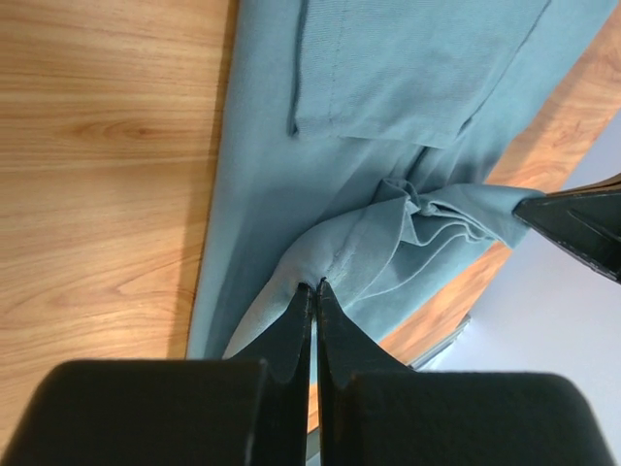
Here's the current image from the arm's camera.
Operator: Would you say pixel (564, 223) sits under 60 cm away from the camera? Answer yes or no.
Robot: Yes.
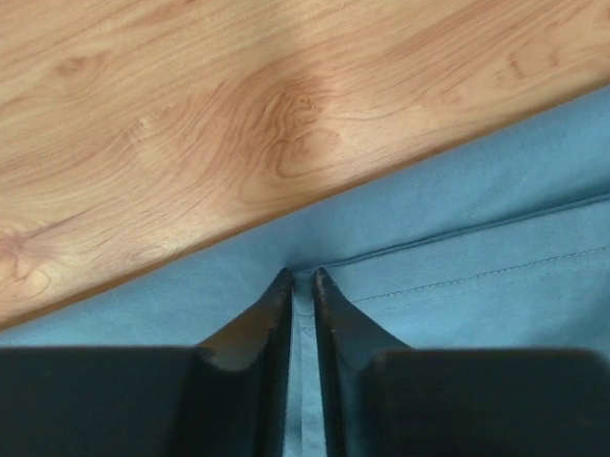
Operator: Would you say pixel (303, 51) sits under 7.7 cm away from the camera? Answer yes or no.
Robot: No.
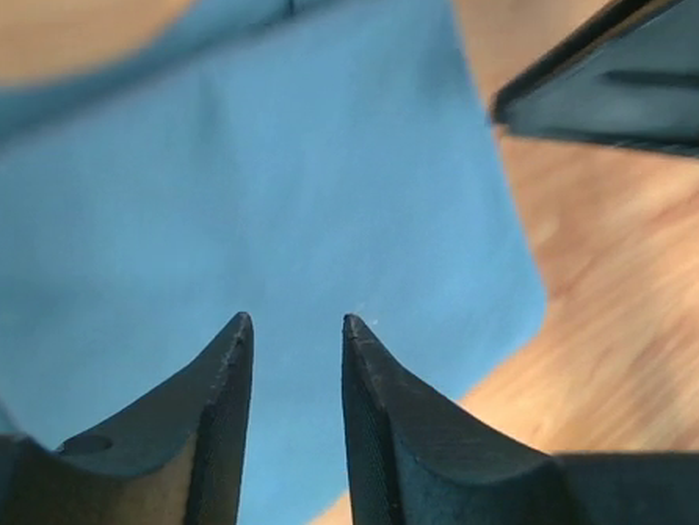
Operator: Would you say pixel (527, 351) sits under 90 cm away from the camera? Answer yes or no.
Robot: Yes.
